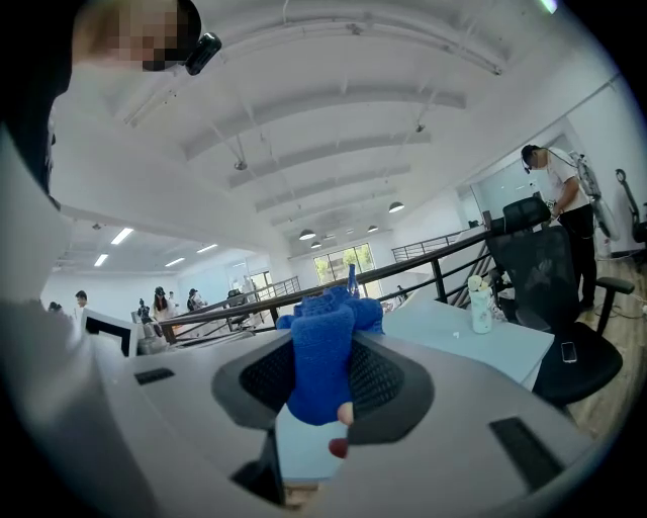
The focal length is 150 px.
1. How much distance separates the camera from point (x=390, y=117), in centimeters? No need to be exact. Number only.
259
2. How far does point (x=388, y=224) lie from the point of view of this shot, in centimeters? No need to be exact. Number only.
702
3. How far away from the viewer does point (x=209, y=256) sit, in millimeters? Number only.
4945
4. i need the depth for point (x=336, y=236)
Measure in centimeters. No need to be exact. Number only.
730
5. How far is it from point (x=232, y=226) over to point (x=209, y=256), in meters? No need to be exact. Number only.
2.53
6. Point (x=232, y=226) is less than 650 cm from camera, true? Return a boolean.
true
